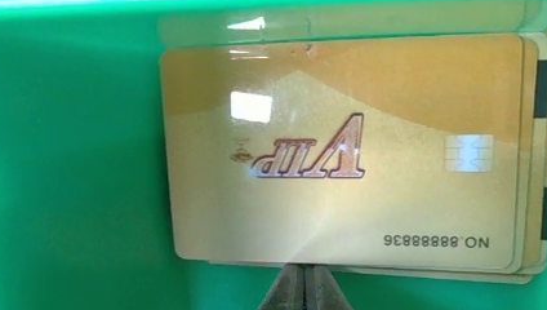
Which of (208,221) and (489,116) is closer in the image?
(489,116)

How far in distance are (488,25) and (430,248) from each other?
2.04 inches

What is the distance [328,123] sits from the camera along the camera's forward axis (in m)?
0.134

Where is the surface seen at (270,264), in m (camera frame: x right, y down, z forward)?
(-0.001, 0.029, 0.145)

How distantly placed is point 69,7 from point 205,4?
19mm

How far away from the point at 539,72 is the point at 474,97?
0.015m

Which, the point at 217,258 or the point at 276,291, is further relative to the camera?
the point at 217,258

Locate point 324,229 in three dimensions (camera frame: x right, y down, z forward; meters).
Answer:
(0.013, 0.019, 0.138)

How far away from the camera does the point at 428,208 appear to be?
130mm

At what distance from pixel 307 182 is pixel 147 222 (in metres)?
0.041

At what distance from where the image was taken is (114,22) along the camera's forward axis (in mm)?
91

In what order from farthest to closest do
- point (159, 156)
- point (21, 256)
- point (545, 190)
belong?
point (159, 156) > point (545, 190) > point (21, 256)

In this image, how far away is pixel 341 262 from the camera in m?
0.138

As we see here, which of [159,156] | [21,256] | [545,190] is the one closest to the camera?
[21,256]

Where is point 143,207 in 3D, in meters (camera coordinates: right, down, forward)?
(-0.031, 0.013, 0.138)

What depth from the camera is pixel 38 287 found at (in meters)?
0.101

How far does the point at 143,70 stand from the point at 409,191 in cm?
6.9

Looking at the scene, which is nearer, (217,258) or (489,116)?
(489,116)

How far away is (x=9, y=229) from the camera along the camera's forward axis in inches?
3.76

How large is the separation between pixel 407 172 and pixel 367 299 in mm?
41

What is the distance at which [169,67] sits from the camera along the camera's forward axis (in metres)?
0.143

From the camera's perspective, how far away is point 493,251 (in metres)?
0.128

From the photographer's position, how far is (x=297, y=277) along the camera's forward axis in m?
0.128
